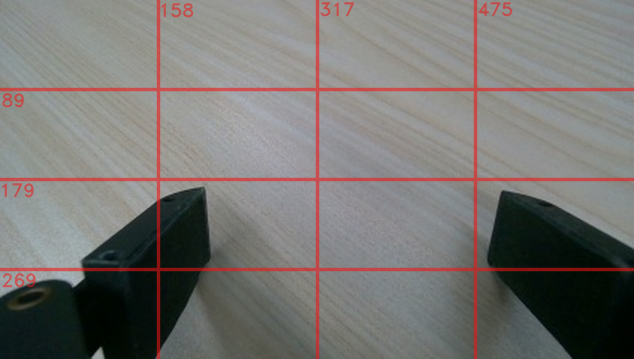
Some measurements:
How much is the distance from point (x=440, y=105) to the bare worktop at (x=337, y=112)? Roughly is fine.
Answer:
41 mm.
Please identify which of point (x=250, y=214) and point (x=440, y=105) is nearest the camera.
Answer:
Point (x=250, y=214).
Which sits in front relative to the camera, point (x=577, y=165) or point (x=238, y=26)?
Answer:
Point (x=577, y=165).
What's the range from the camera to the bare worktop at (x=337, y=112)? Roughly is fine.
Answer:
127 mm.
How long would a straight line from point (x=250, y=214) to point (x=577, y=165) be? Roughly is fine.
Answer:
116 mm.
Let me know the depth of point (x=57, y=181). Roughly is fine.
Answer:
114 mm.
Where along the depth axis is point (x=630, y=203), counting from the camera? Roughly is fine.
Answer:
107 mm.
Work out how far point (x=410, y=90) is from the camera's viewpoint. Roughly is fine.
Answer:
132 mm.
